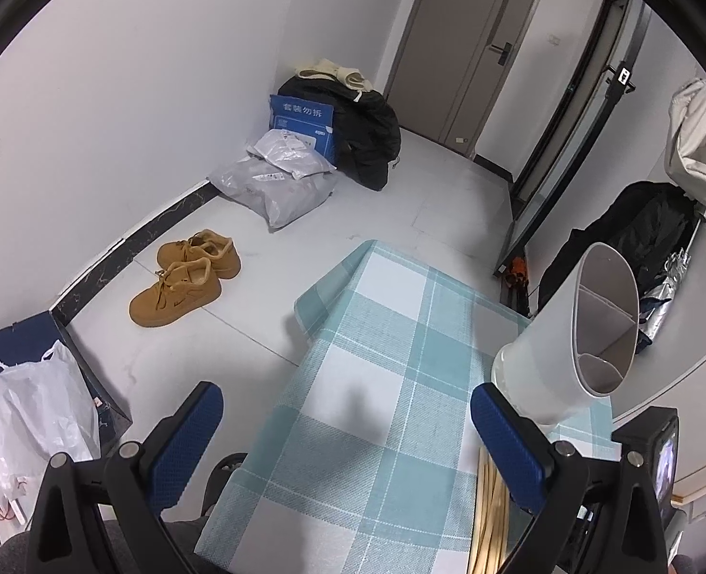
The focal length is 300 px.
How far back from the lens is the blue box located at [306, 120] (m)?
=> 1.062 m
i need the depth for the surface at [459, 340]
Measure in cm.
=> 31.3 cm
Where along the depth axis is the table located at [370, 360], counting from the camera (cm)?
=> 26.5 cm
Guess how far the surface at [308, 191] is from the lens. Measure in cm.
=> 102.1 cm
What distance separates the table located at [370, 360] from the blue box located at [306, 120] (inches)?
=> 43.7 in
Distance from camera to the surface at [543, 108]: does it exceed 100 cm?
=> yes
